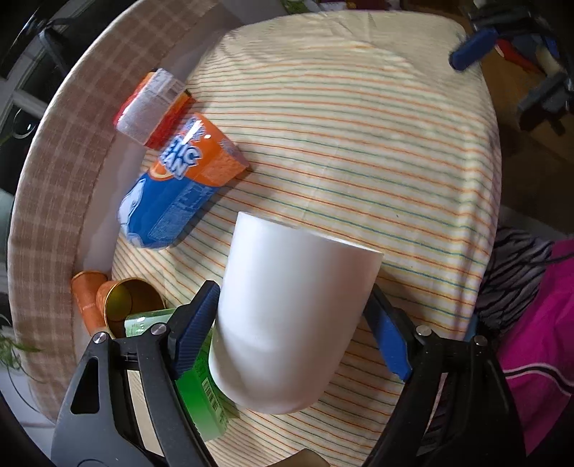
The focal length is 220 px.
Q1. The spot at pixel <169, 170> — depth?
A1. approx. 145 millimeters

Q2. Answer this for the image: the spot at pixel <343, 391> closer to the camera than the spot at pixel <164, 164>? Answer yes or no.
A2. yes

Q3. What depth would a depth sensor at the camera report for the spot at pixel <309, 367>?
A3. approx. 77 millimeters

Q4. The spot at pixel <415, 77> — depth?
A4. approx. 143 millimeters

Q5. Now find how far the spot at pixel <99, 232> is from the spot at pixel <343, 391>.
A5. approx. 366 millimeters

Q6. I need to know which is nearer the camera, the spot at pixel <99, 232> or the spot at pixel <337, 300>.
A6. the spot at pixel <337, 300>

